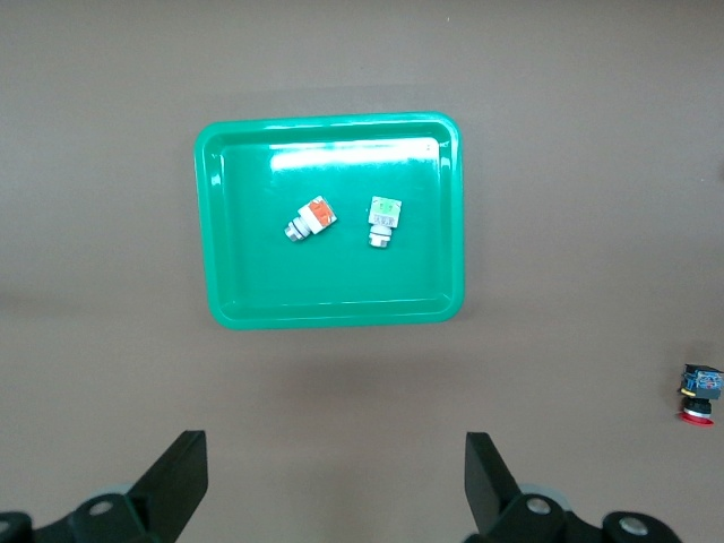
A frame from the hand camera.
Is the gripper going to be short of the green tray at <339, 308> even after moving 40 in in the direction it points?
no
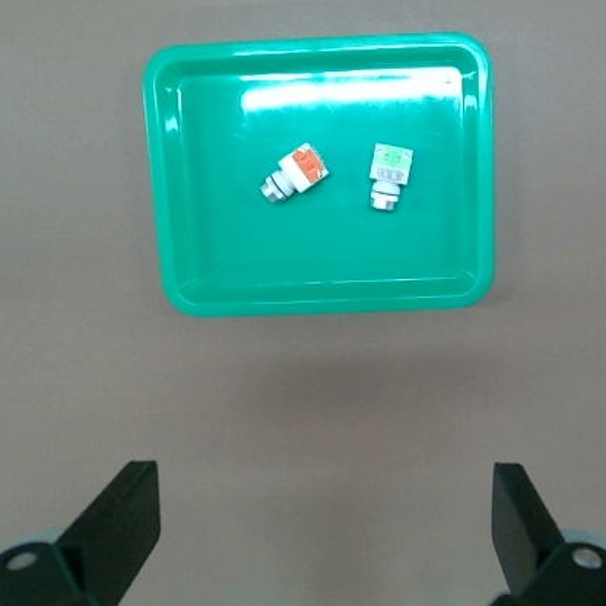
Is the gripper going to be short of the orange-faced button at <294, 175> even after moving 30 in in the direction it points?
no
